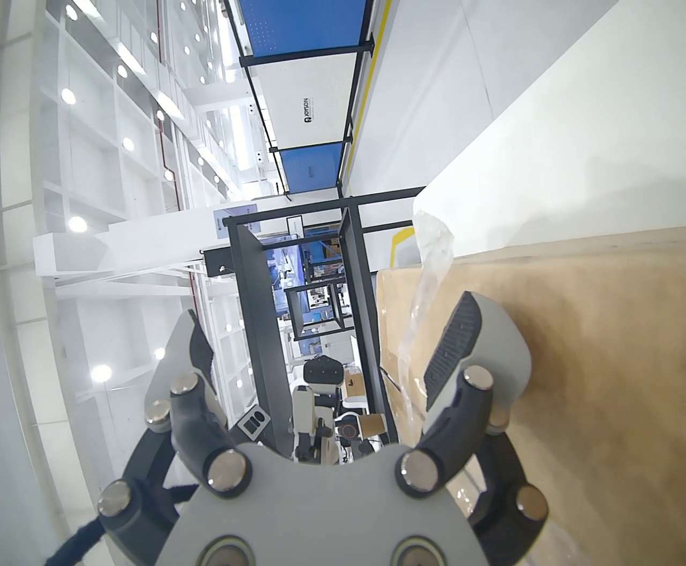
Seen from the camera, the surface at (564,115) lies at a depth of 20.8 centimeters.
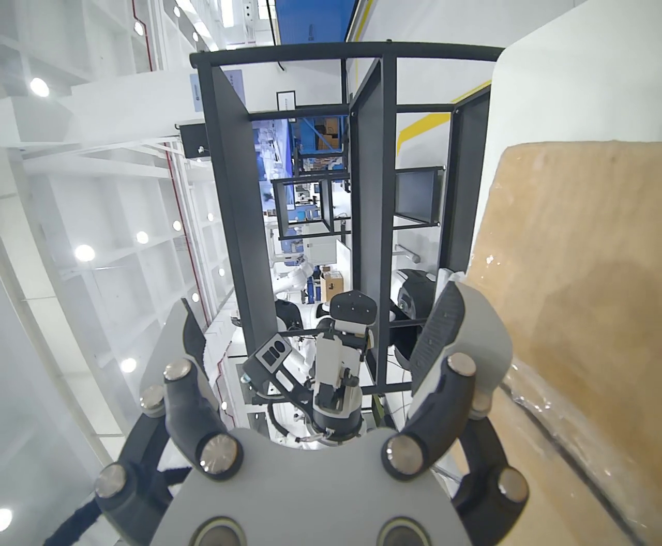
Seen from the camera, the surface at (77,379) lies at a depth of 295.5 centimeters.
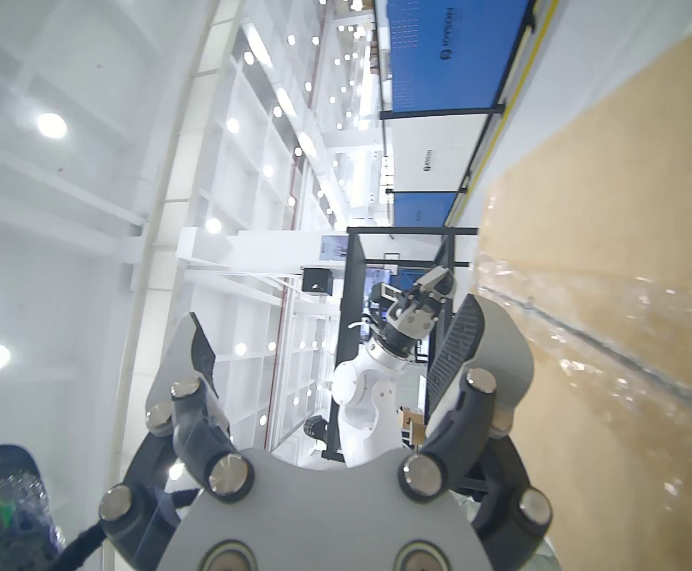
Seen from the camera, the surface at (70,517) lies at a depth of 254.0 centimeters.
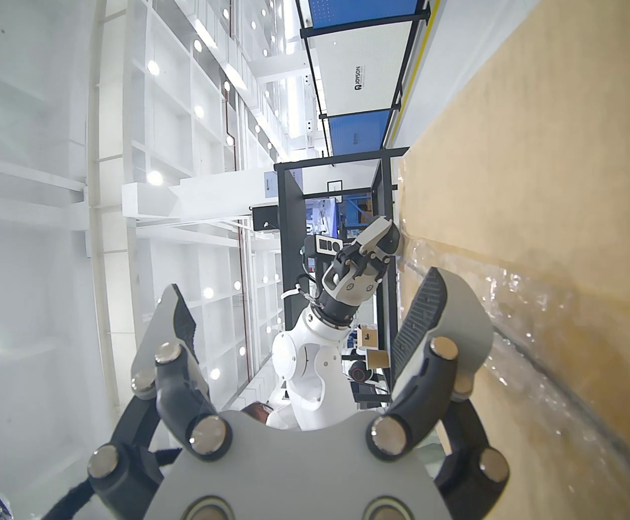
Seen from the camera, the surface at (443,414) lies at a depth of 6.3 centimeters.
